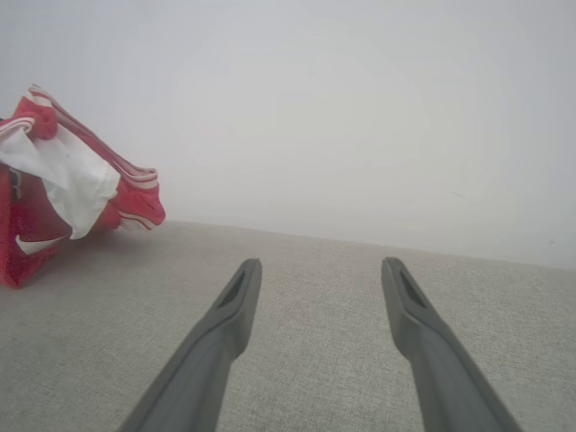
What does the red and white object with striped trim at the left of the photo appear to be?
It looks like a crumpled piece of sporty fabric, perhaps a garment or a bag.

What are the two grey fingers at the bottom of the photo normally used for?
Gripping and holding objects

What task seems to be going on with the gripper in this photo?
The open, empty gripper may be getting ready to pick something up, though the exact task isn't clear.

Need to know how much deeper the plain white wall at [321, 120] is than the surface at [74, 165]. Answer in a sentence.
The front-to-back separation from the surface at [74, 165] back to the plain white wall at [321, 120] is 20.7 centimetres.

